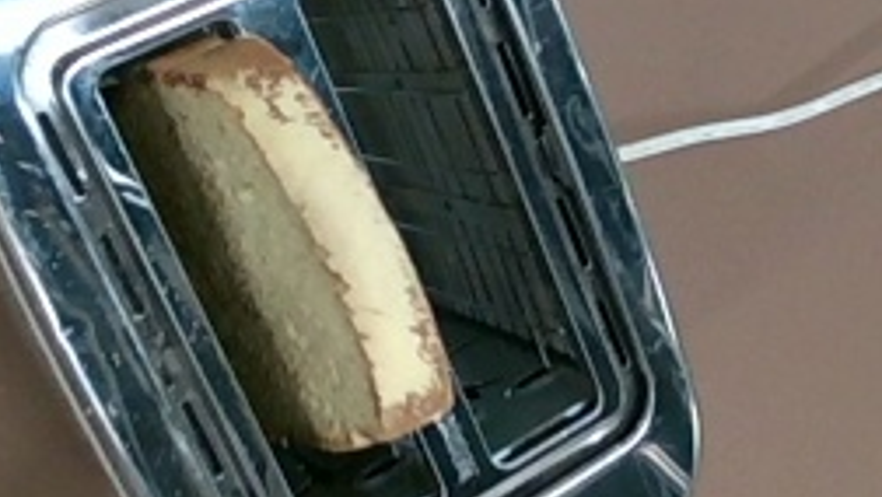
The physical length of the bread @ column 260, row 187 comes to roughly 102 millimeters.
The bread @ column 260, row 187 lies at roughly 307 millimeters from the camera.
